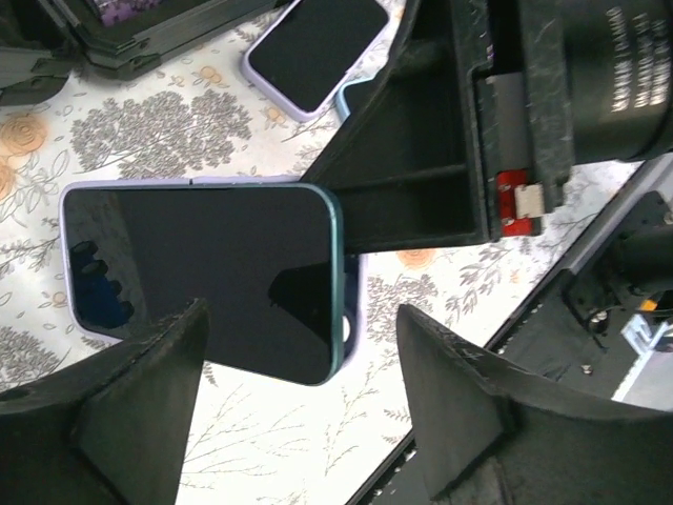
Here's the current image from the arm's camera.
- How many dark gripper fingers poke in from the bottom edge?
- There are two dark gripper fingers at the bottom.
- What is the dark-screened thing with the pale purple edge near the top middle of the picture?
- A phone
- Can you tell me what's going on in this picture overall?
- A gripper is held over a surface with a pale floral pattern, where several phones with dark screens are lying. The largest-looking one, with a teal edge, rests on top of something with a purple rim. Black mechanical parts reach in from the right, and a dark frame sits in the upper left corner.
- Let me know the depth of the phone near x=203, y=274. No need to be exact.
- 17 cm.
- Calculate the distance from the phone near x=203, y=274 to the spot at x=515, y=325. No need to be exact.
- 34 cm.
